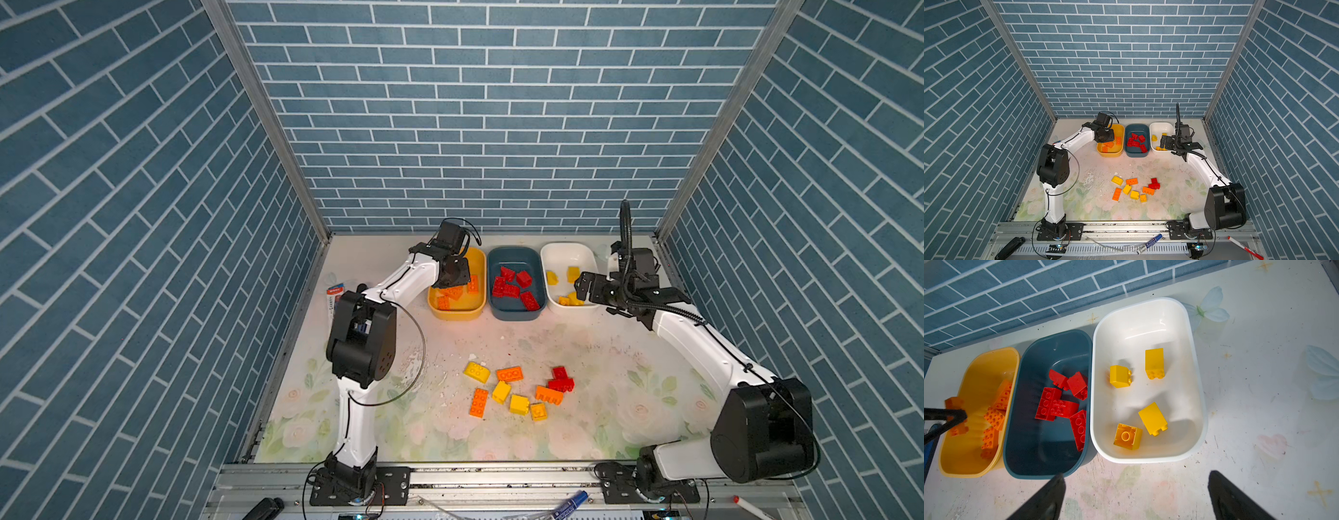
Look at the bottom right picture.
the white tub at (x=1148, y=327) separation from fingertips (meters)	0.276
